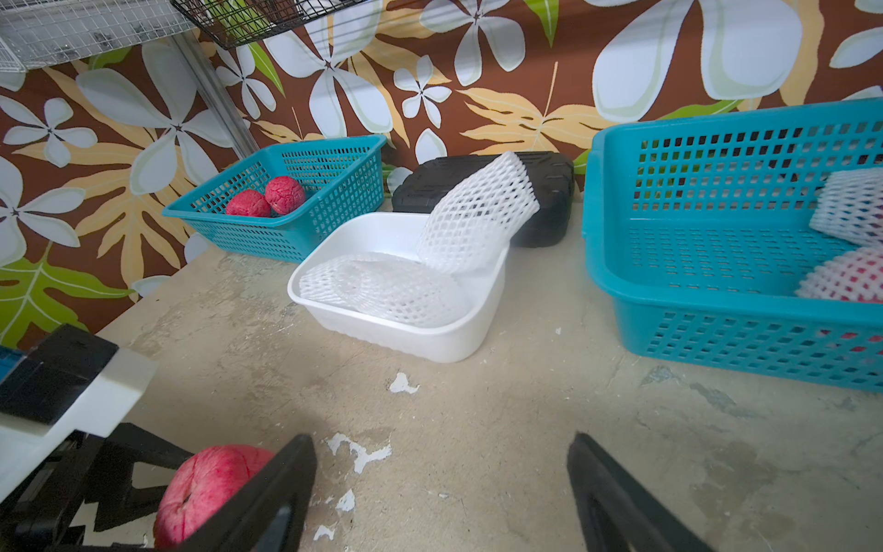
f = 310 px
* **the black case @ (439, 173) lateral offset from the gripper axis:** Left by 0.4 centimeters.
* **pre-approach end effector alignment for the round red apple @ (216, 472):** Left by 13.9 centimeters, down by 10.0 centimeters.
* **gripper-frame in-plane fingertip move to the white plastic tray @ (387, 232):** Left by 7.6 centimeters, down by 5.7 centimeters.
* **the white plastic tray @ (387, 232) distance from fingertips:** 36.3 centimeters.
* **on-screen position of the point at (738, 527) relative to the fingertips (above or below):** Below.
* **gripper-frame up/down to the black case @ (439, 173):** Up by 0.6 centimeters.
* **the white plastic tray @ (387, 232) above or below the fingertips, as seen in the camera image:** Above.
